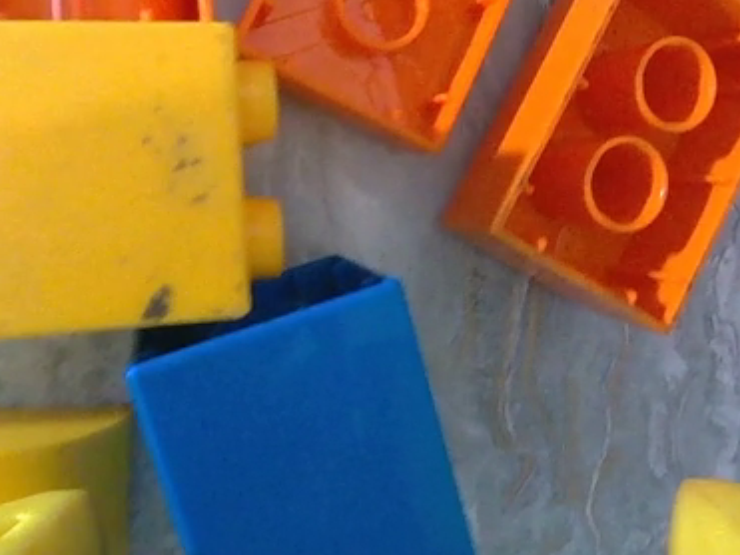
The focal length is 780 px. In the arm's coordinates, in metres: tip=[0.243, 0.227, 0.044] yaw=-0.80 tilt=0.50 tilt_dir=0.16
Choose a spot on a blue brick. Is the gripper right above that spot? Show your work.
Blue brick: at (298, 488)
Going straight down, the gripper lands at: (388, 523)
Gap right in the image ≈ -0.011 m
Gap up in the image ≈ 0.006 m
Image right, in the arm's axes = (cos(yaw), sin(yaw)) = (cos(-0.80), sin(-0.80)) = (0.697, -0.717)
Image up, in the arm's axes = (-sin(yaw), cos(yaw)) = (0.717, 0.697)
Move = gap right × image right + gap up × image up = -0.011 × (0.697, -0.717) + 0.006 × (0.717, 0.697) = (-0.003, 0.012) m
Target = tip + move = (0.243, 0.227) + (-0.003, 0.012) = (0.240, 0.239) m
Length of the move = √((-0.003)² + 0.012²) = 0.012 m
Lined up (within 0.02 m)? 0.012 < 0.02, so yes
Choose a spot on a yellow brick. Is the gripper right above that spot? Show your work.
Yellow brick: at (38, 180)
Going straight down, the gripper lands at: (388, 523)
Gap right in the image ≈ -0.037 m
Gap up in the image ≈ 0.041 m
Image right, in the arm's axes = (cos(yaw), sin(yaw)) = (cos(-0.80), sin(-0.80)) = (0.697, -0.717)
Image up, in the arm's axes = (-sin(yaw), cos(yaw)) = (0.717, 0.697)
Move = gap right × image right + gap up × image up = -0.037 × (0.697, -0.717) + 0.041 × (0.717, 0.697) = (0.004, 0.055) m
Target = tip + move = (0.243, 0.227) + (0.004, 0.055) = (0.247, 0.282) m
Length of the move = √(0.004² + 0.055²) = 0.055 m
Lined up (within 0.02 m)? 0.055 ≥ 0.02, so no
